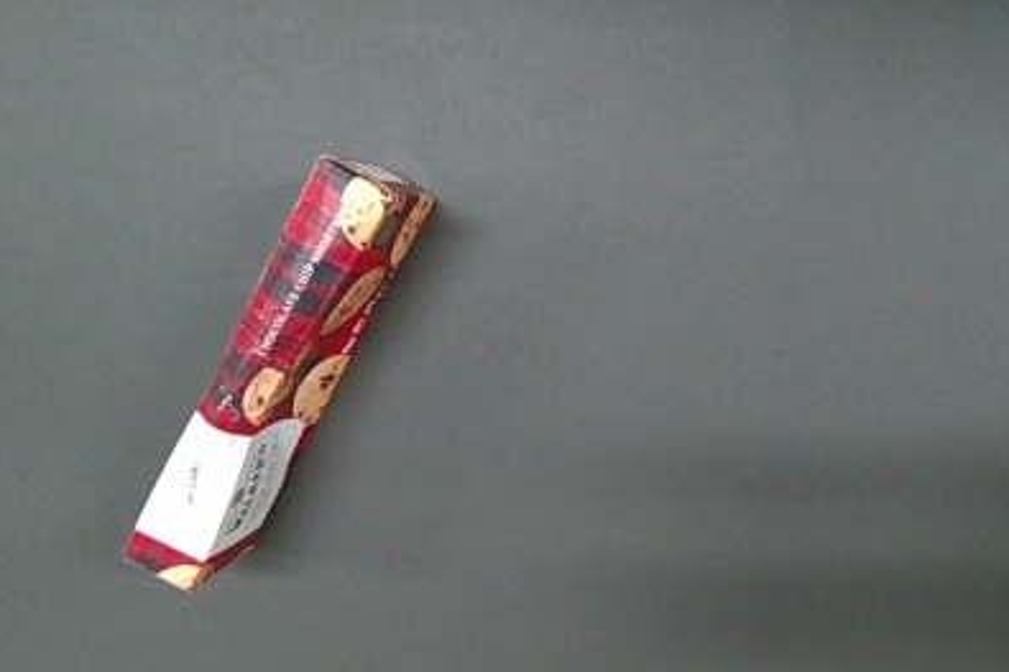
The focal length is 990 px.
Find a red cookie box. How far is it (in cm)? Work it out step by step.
Position in the image: (279, 366)
Endpoints: (164, 581), (383, 170)
Apparent size = √((383 - 164)² + (581 - 170)²) = 466 px
Real size ≈ 22.8 cm
Depth = focal length × real size / apparent size = 990 × 22.8 / 466 = 48.4 cm
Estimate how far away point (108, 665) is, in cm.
56.8
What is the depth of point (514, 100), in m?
0.513
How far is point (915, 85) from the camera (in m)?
0.514
